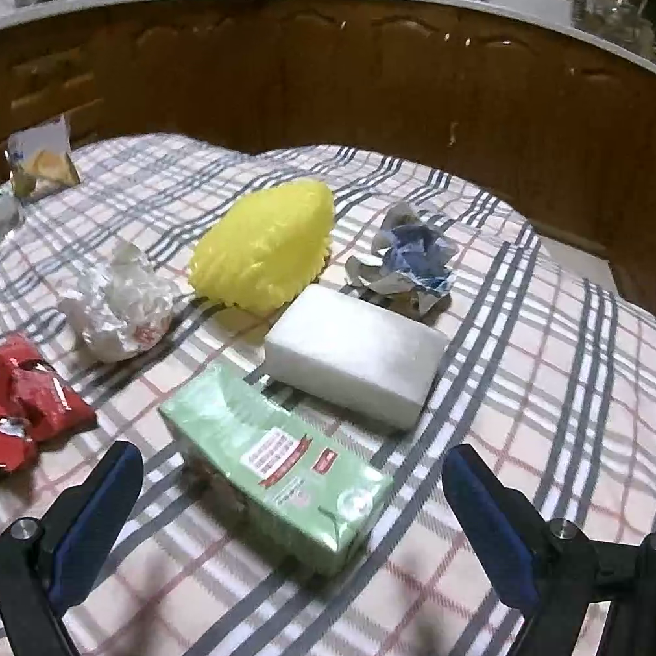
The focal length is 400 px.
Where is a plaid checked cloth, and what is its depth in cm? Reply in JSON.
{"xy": [581, 400], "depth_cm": 18.5}
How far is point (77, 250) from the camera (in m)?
0.310
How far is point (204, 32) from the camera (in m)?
0.929
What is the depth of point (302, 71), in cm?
120.4
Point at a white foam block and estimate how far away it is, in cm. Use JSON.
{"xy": [372, 361], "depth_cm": 17.8}
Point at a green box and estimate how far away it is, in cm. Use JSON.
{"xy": [304, 490], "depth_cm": 11.9}
